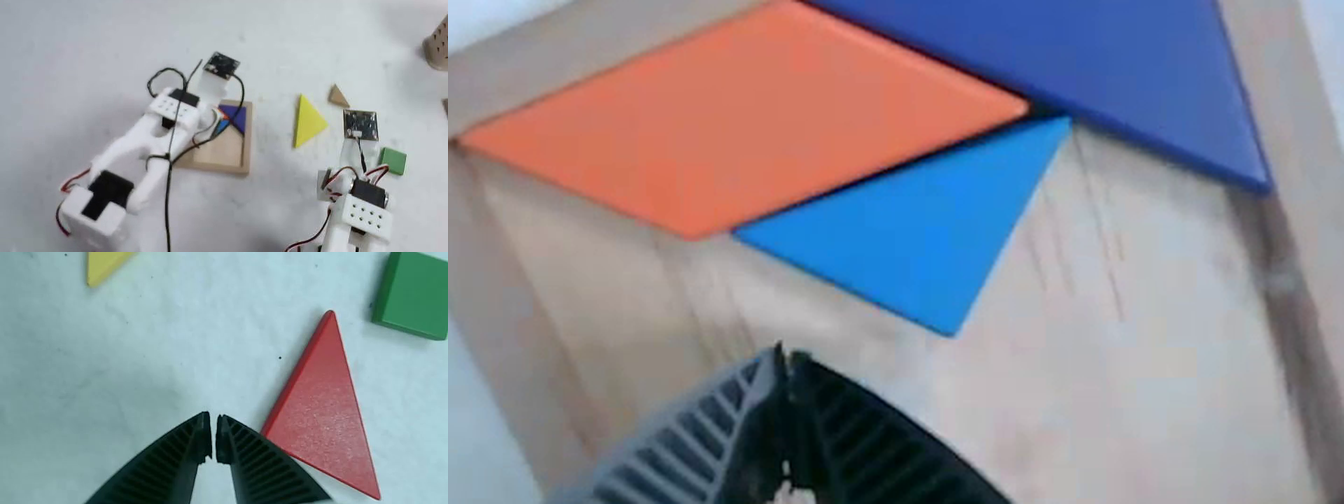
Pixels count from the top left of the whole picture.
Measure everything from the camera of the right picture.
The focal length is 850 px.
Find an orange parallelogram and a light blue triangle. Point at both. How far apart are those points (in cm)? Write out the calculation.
Orange parallelogram: at (739, 114), depth ≈ 11.1 cm
Light blue triangle: at (922, 229), depth ≈ 11.3 cm
Offset across the image ≈ 2.8 cm
Depth offset = 11.3 - 11.1 = 0.2 cm
Total distance = √(offset across the image² + depth offset²) = √(2.8² + 0.2²) = 2.8 cm
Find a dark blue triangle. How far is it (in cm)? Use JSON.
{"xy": [1080, 3], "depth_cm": 10.8}
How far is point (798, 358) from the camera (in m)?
0.122
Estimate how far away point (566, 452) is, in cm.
12.5
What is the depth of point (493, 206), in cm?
11.9
